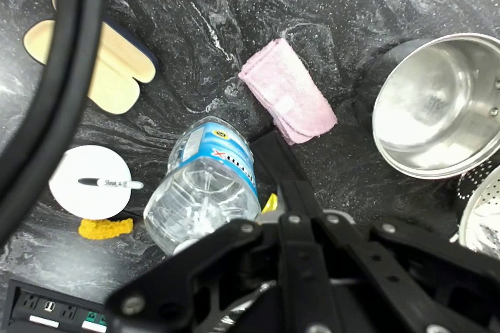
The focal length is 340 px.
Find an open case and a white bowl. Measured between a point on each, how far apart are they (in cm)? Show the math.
Open case: pixel (117, 80), depth ≈ 47.3 cm
White bowl: pixel (89, 204), depth ≈ 52.3 cm
Offset in the image plane ≈ 18.7 cm
Depth offset = 52.3 - 47.3 = 5.0 cm
Total distance = √(offset in the image plane² + depth offset²) = √(18.7² + 5.0²) = 19.4 cm
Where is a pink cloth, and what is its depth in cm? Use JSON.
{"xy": [288, 93], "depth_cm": 47.4}
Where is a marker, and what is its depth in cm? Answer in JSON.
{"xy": [110, 182], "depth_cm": 49.8}
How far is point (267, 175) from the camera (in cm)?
52.7
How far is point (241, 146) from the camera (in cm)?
46.0
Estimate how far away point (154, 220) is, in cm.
33.1
